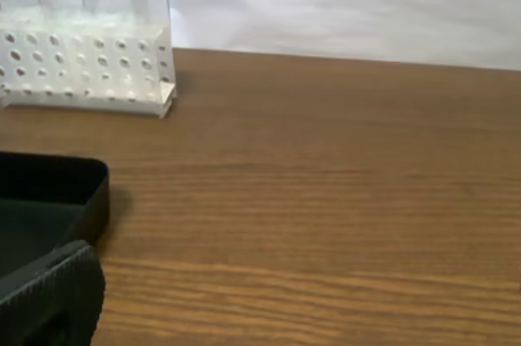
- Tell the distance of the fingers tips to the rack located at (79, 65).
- approx. 0.426 meters
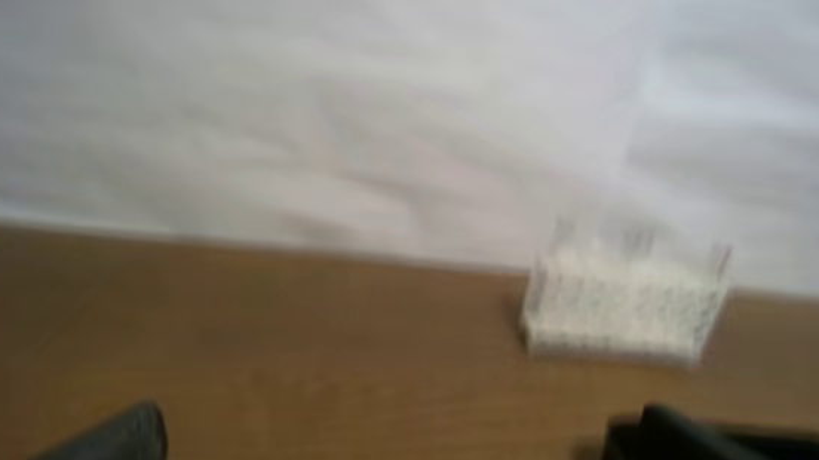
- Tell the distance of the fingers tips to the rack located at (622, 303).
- approx. 0.429 meters
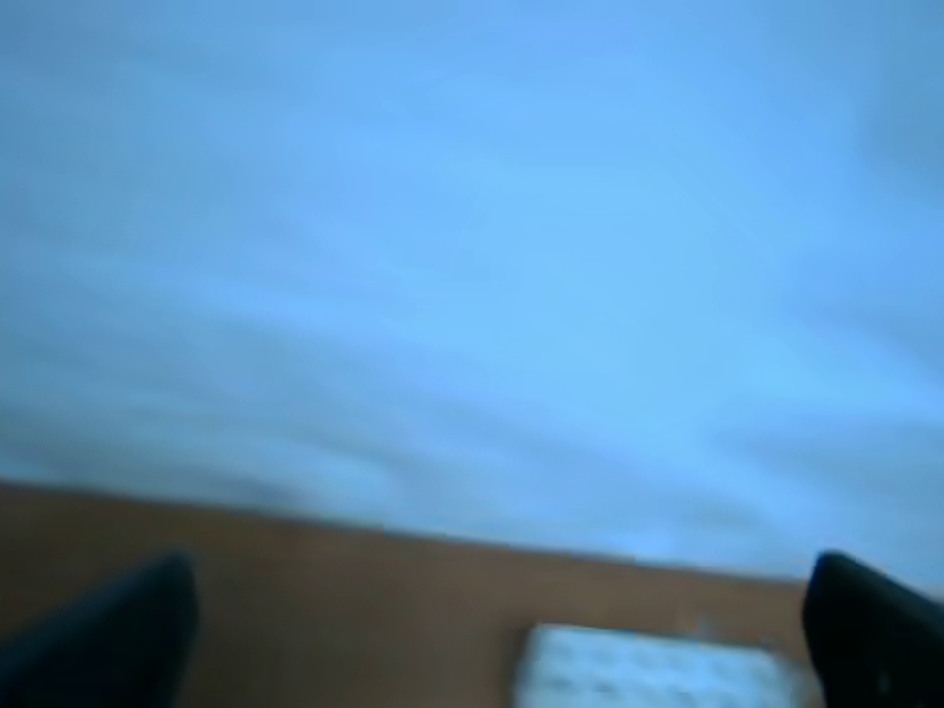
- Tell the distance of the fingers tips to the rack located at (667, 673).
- approx. 0.402 meters
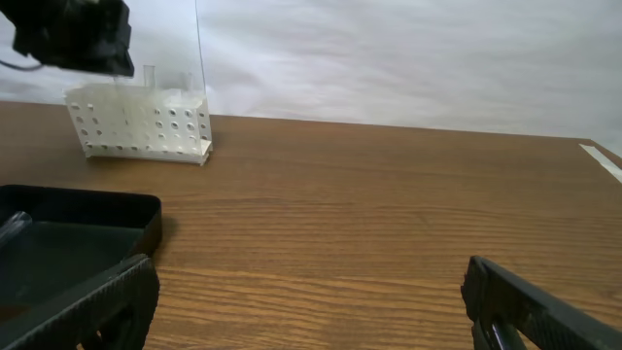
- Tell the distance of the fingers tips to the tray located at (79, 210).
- approx. 0.339 meters
